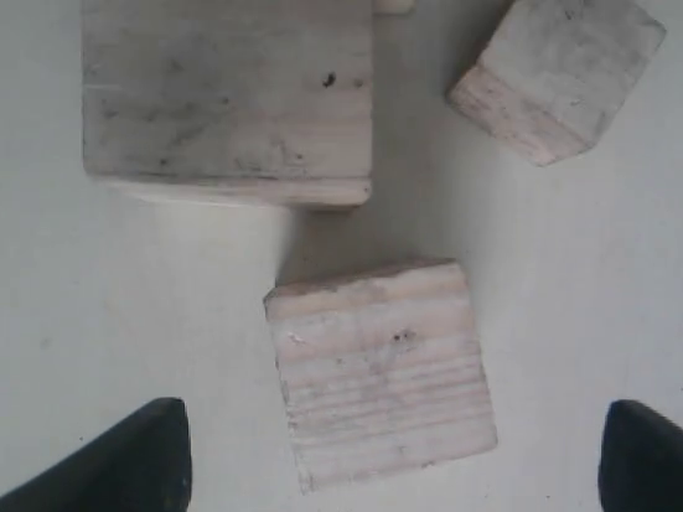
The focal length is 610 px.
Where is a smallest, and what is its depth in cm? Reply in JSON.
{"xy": [557, 68], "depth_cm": 16.4}
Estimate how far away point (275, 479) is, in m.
0.20
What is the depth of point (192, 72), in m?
0.13
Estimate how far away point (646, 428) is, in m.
0.10
